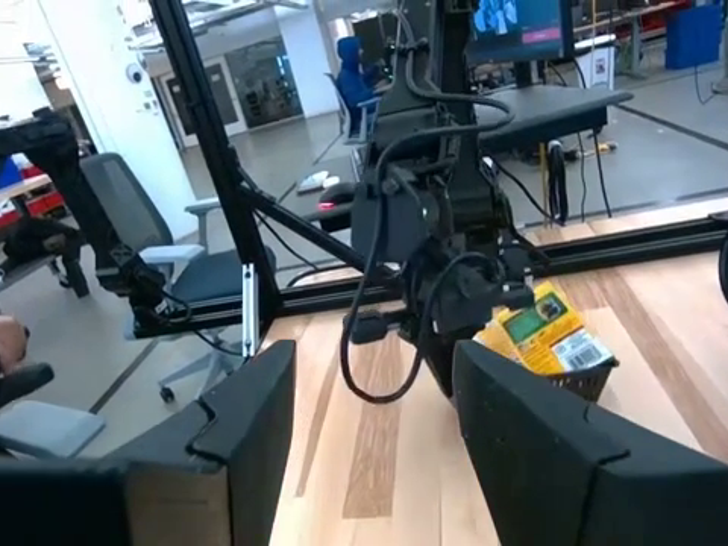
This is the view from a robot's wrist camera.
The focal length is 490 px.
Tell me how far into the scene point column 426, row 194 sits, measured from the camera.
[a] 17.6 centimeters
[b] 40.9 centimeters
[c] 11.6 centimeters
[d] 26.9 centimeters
b

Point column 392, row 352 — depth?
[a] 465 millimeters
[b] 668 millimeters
b

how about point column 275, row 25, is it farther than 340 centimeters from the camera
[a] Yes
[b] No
a

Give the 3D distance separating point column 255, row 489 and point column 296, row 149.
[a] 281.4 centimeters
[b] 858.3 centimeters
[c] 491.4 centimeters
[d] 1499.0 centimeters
c

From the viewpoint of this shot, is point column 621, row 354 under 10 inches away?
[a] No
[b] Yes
a

